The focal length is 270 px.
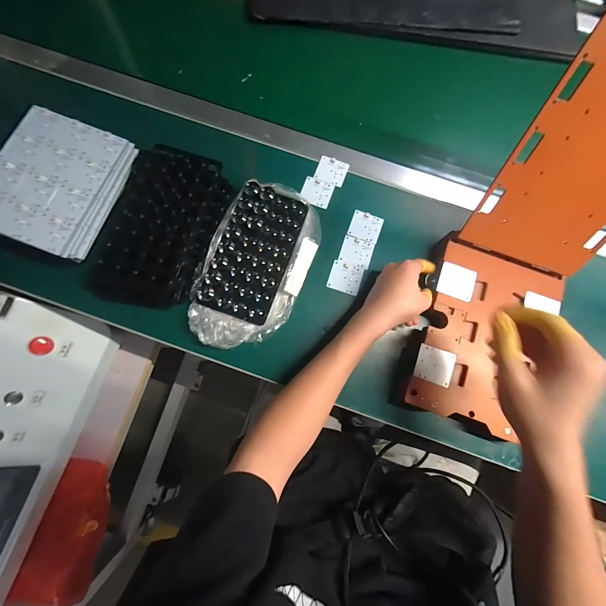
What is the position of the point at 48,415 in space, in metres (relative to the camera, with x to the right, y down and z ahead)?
(-0.430, 0.190, 0.456)

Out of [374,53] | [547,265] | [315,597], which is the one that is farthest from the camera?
[374,53]

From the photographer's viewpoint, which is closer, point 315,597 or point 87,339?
point 315,597

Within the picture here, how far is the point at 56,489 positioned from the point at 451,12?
1.110 meters

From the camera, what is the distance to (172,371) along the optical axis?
3.452 ft

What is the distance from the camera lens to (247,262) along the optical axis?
388 millimetres

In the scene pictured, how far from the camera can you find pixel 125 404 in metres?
0.559

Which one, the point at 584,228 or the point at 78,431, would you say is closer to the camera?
the point at 584,228

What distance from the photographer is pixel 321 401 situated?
0.319 metres

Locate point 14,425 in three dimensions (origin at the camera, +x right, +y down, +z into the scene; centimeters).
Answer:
(-45.9, 19.5, 43.1)

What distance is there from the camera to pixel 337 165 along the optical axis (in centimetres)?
43.7

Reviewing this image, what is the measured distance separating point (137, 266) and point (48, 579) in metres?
0.599

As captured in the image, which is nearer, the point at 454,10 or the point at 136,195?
the point at 136,195

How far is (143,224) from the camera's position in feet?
1.139

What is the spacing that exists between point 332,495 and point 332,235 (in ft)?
1.229

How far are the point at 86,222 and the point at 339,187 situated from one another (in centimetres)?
35.8

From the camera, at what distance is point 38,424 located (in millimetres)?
449

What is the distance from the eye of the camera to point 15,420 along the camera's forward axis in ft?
1.416

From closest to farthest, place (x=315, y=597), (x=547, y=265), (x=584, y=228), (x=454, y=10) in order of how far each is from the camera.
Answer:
(x=315, y=597) → (x=584, y=228) → (x=547, y=265) → (x=454, y=10)

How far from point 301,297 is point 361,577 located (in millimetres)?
329

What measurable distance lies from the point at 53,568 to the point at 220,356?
1.715 ft

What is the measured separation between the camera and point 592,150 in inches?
11.46

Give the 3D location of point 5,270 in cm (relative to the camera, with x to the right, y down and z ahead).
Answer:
(-45.8, -5.0, 41.6)
